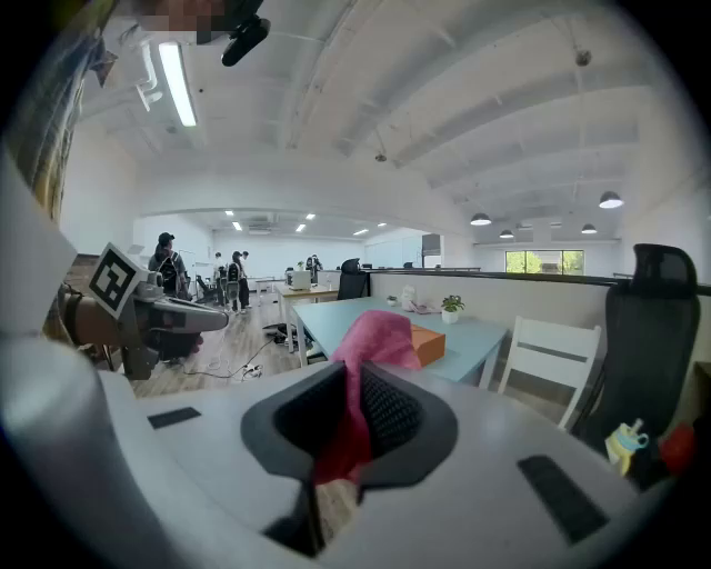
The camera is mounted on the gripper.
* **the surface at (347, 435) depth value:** 0.09 m
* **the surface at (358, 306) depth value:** 1.26 m
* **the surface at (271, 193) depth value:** 2.73 m
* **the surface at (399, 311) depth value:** 1.09 m
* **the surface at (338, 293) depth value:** 1.98 m
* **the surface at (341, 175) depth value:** 3.27 m
